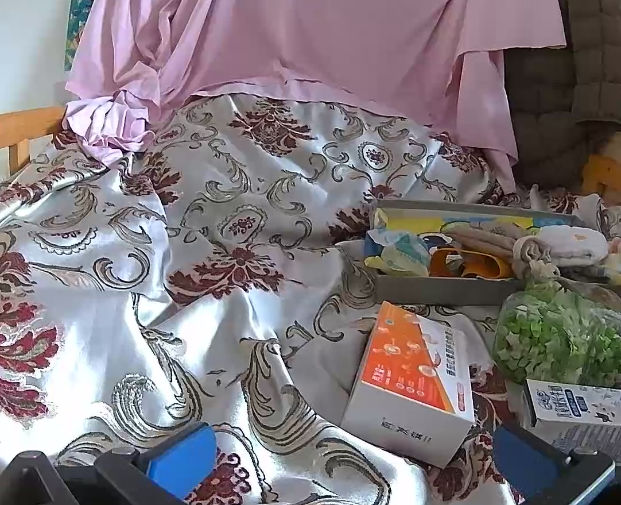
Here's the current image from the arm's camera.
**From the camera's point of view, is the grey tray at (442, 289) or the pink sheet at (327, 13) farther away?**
The pink sheet

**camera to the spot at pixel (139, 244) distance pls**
About 41.9 cm

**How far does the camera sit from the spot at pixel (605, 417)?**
About 24.4 cm

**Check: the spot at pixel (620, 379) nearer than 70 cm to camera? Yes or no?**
Yes

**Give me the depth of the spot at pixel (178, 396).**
About 26.3 cm

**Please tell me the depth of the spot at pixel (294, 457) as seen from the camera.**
About 22.9 cm

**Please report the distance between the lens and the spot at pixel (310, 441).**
About 23.3 cm

